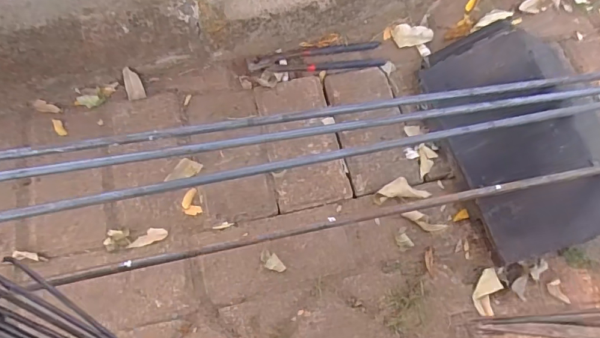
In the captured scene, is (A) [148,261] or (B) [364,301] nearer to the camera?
(A) [148,261]

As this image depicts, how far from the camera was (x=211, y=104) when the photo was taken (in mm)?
636

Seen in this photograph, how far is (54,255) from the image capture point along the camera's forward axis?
1.776 feet

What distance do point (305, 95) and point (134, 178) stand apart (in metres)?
0.268

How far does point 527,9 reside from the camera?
0.749m

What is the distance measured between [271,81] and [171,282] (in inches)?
12.60

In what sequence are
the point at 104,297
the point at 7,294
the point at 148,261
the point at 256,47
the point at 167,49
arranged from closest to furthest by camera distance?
the point at 7,294
the point at 148,261
the point at 104,297
the point at 167,49
the point at 256,47

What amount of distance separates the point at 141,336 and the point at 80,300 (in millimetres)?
87

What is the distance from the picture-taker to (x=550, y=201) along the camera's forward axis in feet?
1.705

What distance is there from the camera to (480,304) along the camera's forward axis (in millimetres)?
540

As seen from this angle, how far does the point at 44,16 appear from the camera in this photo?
549 mm

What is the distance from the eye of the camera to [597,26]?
736 millimetres

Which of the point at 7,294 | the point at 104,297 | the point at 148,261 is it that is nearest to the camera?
the point at 7,294

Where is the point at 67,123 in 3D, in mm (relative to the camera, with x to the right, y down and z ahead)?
(-325, -63, 601)

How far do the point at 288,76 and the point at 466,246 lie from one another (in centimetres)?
35.5

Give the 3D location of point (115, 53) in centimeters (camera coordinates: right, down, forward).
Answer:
(-25.1, -15.6, 58.6)

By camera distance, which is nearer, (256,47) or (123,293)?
(123,293)

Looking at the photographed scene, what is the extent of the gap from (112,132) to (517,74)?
55.7 cm

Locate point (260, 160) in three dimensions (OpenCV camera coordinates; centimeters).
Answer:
(-5.7, -1.2, 61.6)

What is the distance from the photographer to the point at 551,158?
0.531 meters

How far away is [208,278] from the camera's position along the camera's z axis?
0.542m

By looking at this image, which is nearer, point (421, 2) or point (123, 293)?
point (123, 293)

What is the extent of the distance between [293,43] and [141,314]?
1.463ft
